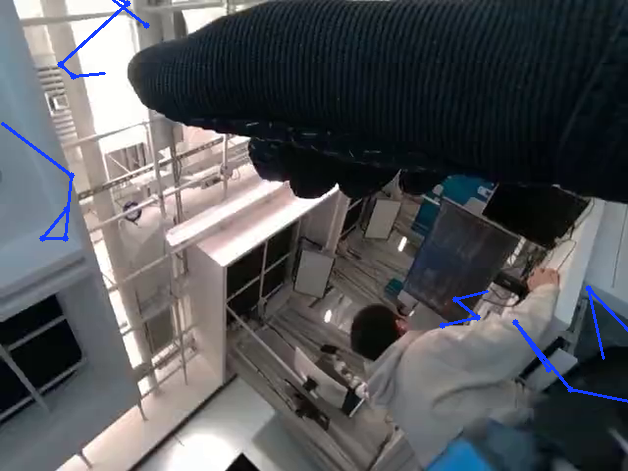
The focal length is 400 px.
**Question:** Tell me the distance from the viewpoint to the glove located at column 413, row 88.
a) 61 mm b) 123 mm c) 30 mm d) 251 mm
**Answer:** a

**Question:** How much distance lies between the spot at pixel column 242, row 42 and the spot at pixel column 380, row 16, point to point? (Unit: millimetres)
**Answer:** 26 mm

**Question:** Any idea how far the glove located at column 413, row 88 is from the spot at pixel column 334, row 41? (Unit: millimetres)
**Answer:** 15 mm

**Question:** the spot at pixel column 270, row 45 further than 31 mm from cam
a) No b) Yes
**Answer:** b

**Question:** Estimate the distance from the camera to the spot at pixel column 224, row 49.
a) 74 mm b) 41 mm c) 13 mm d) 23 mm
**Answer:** a

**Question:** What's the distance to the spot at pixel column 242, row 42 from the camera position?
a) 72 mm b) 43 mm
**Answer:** a

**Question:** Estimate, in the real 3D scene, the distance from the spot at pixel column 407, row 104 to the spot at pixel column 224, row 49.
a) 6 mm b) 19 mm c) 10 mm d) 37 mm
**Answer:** d

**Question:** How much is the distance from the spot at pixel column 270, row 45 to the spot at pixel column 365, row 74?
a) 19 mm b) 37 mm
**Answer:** a

